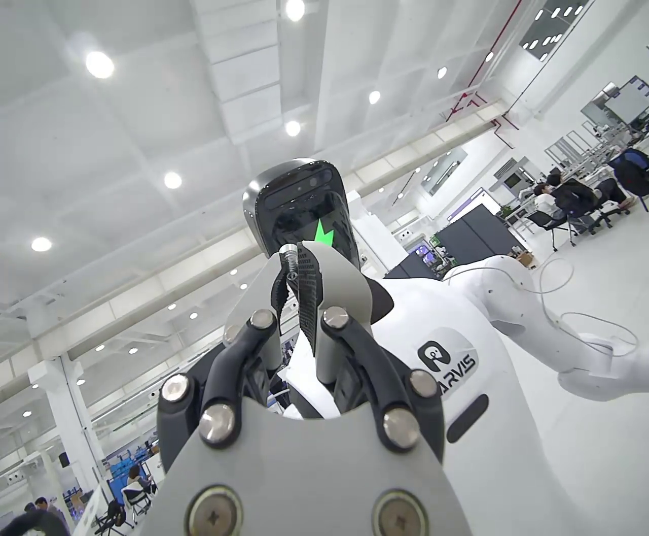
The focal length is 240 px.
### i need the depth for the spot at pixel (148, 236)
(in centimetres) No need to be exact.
377

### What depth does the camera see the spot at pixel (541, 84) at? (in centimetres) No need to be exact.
431

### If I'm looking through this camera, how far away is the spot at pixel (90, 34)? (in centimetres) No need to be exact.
183

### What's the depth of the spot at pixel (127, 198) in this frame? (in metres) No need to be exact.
3.19

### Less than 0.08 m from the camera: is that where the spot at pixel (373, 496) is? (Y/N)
Y

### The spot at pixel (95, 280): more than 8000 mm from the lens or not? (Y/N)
N

